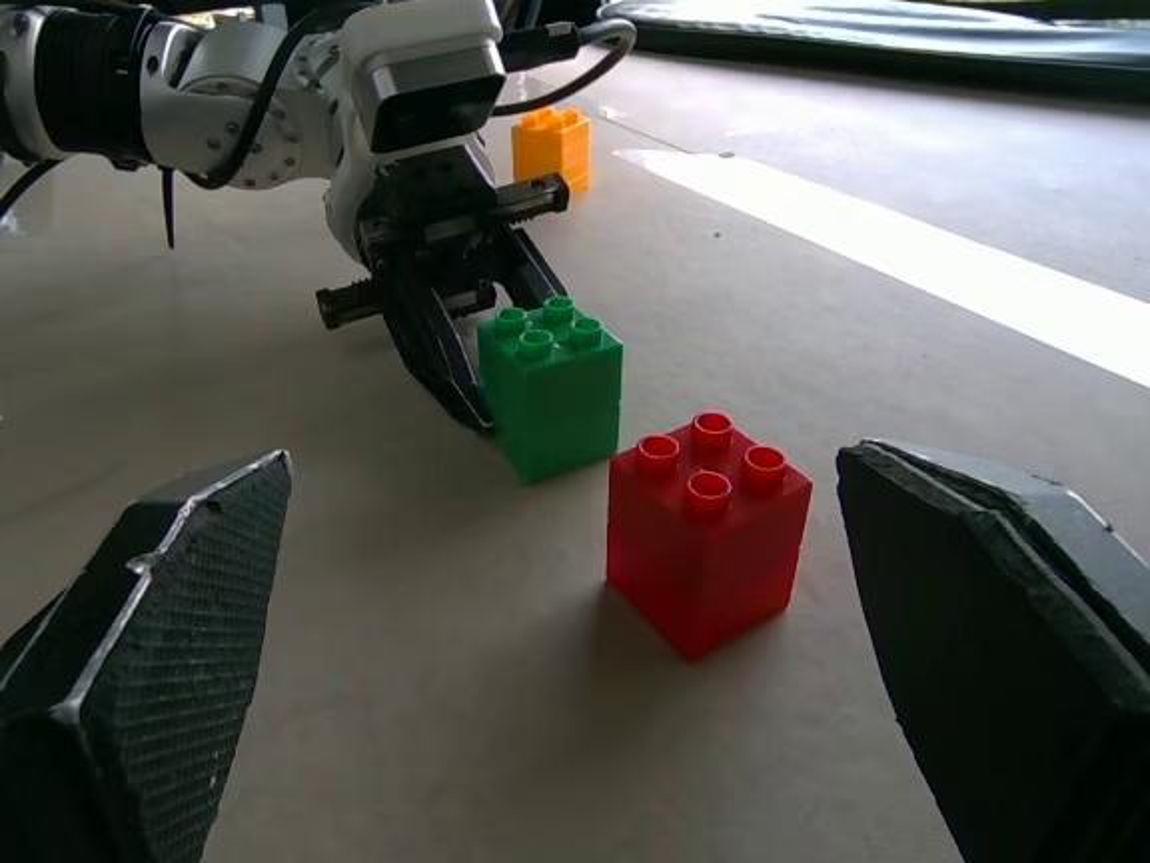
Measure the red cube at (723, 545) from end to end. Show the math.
Actual size ≈ 5.1 cm
Opposite edges: (628, 449), (786, 608)
Size in pixels = sqrt((786 - 628)^2 + (608 - 449)^2) = 224 px
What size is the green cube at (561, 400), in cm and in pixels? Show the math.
Actual size ≈ 4.5 cm
Opposite edges: (536, 310), (580, 464)
Size in pixels = sqrt((580 - 536)^2 + (464 - 310)^2) = 160 px
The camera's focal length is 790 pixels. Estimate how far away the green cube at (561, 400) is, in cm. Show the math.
Depth = focal length * actual size / size in pixels = 790 * 4.5 / 160 = 22.2 cm
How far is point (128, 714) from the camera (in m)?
0.062
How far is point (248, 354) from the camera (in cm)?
29.5
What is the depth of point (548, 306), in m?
0.223
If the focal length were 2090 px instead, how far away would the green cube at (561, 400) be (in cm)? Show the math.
Depth = focal length * actual size / size in pixels = 2090 * 4.5 / 160 = 58.8 cm
